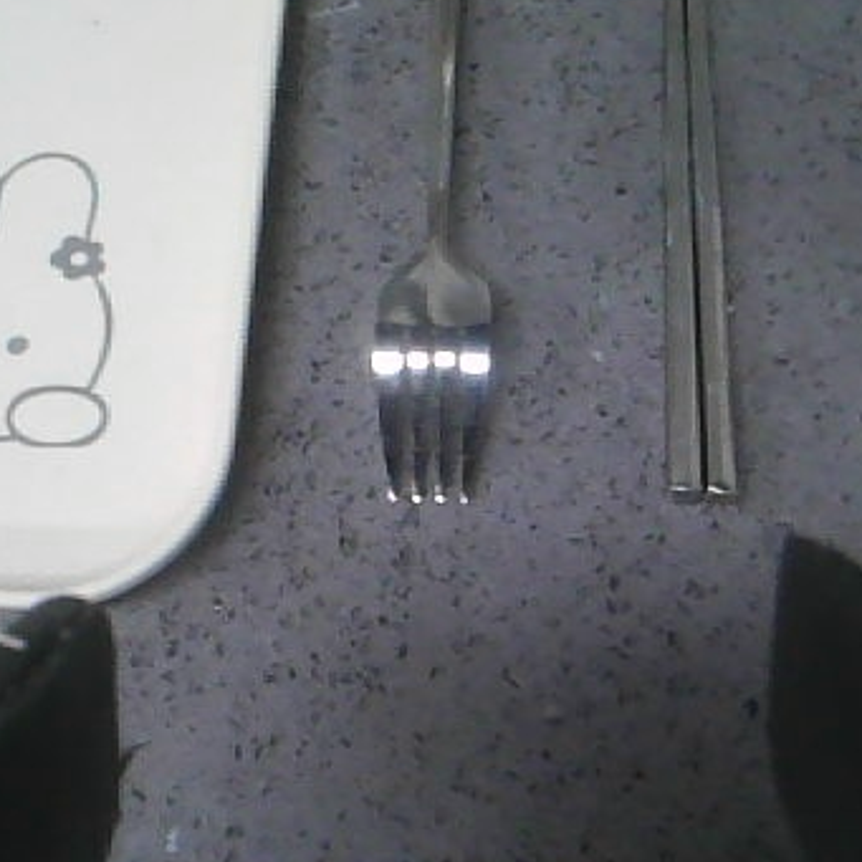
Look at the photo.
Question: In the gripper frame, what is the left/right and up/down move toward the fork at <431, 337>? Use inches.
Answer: left by 0.1 / down by 0.9

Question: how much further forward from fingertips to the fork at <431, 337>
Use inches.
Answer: 5.9

